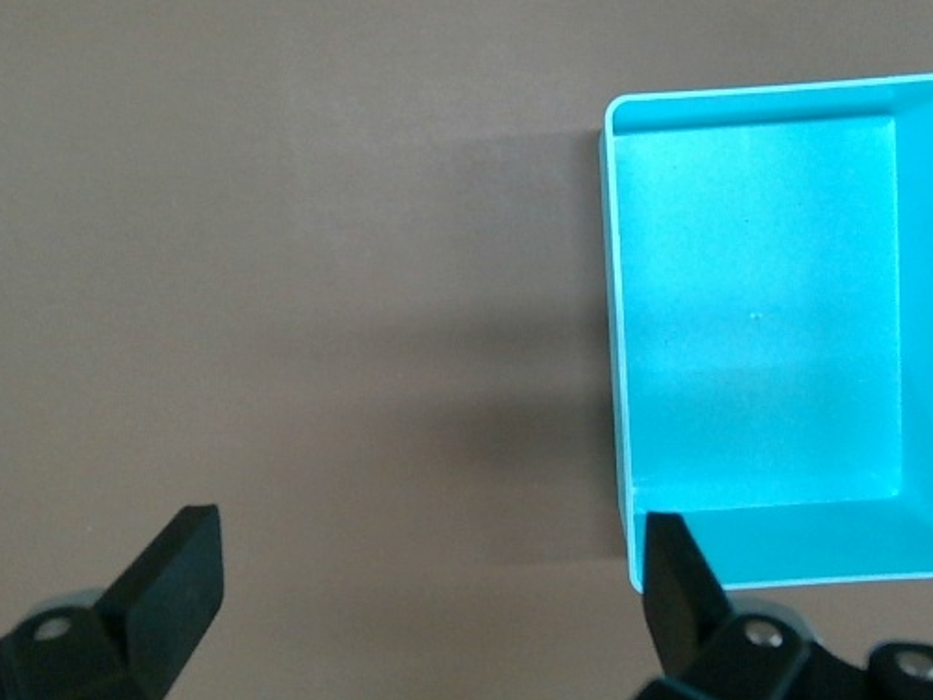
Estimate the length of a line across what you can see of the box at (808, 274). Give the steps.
Actual size ≈ 31.7 cm
Edges: (799, 86), (824, 584)
Size in the image = √((824 − 799)² + (584 − 86)²) = 499 px
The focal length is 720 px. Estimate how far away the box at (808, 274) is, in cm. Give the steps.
Distance = focal length × actual size ÷ size in the image = 720 × 31.7 ÷ 499 = 45.7 cm
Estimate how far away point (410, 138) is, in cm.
53.9
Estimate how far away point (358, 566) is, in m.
0.568
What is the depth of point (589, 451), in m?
0.556
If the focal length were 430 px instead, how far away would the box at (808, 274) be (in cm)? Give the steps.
Distance = focal length × actual size ÷ size in the image = 430 × 31.7 ÷ 499 = 27.3 cm
